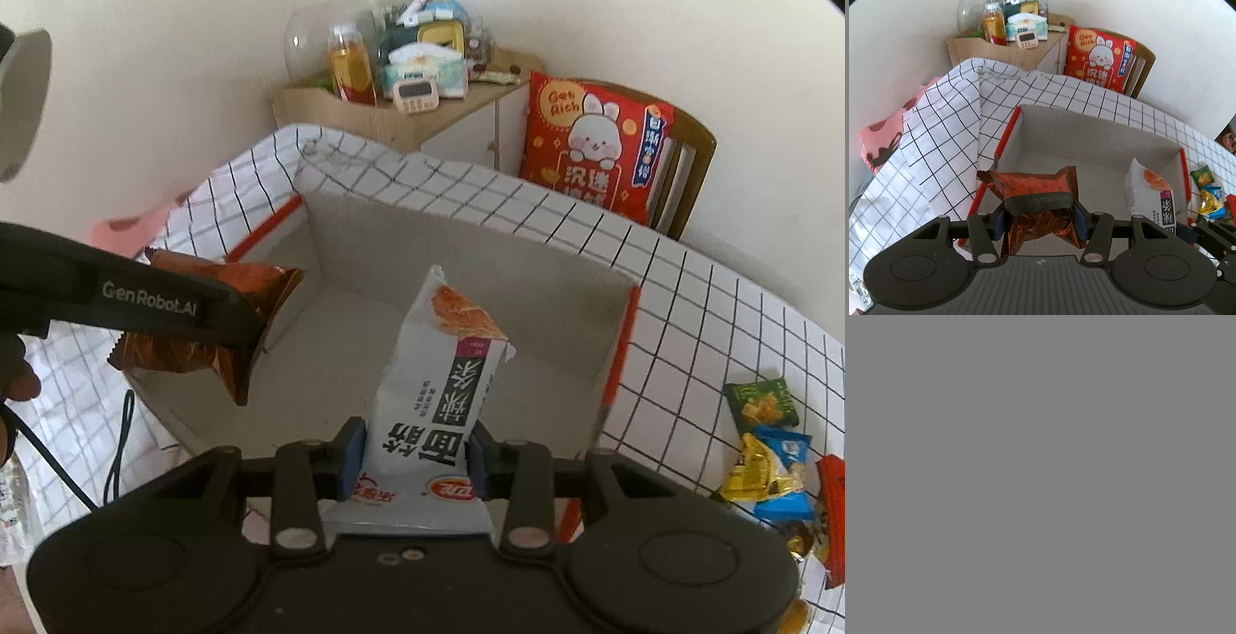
In this photo, of the white bag at <1148, 189> and the copper-red Oreo packet at <1035, 185>, the more distant one is the white bag.
The segment joining the red rabbit cushion at <1098, 58> and the open cardboard box at <1090, 130> has a length of 71.0 cm.
In this image, the depth of the red rabbit cushion at <1098, 58> is roughly 75.9 cm.
The depth of the open cardboard box at <1090, 130> is 26.5 cm.
Of the white checked cloth at <950, 145> and the spot at <1036, 184>, the one farther from the camera is the white checked cloth at <950, 145>.
